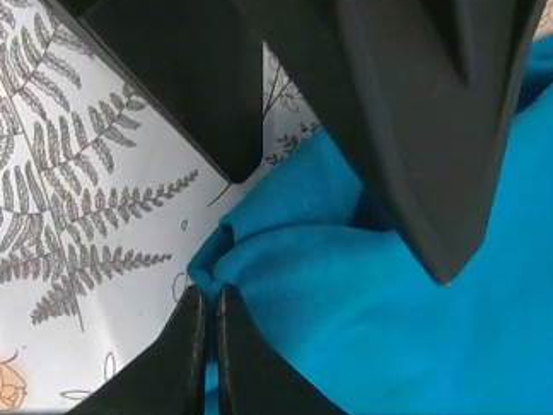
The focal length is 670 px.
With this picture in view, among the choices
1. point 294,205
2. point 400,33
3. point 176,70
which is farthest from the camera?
point 176,70

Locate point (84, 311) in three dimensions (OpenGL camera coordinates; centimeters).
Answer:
(-6.2, -3.4, -21.2)

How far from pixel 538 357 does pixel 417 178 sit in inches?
5.03

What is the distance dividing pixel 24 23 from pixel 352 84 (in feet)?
0.47

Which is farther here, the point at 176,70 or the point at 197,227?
the point at 197,227

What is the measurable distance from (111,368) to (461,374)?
0.363 feet

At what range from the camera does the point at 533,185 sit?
0.21 meters

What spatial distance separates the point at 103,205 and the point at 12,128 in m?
0.04

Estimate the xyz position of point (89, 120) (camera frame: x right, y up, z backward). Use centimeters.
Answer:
(-5.8, 2.7, -20.5)

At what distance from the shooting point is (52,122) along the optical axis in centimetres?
20.3

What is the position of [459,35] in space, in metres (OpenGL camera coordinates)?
(0.027, 0.026, -0.102)

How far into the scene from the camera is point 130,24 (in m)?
0.17

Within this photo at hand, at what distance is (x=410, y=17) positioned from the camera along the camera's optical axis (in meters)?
0.10

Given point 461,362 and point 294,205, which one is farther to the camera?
point 461,362

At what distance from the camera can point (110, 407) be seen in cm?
8.0

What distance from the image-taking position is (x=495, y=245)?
20.4 centimetres

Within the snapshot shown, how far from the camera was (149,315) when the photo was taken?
8.44 inches

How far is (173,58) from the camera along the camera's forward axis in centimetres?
17.9

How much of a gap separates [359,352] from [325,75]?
0.399 feet

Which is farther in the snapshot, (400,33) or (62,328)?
(62,328)

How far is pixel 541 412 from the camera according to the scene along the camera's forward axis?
0.21 metres

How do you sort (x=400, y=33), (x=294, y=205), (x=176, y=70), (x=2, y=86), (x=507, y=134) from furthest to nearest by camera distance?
(x=2, y=86)
(x=176, y=70)
(x=294, y=205)
(x=507, y=134)
(x=400, y=33)
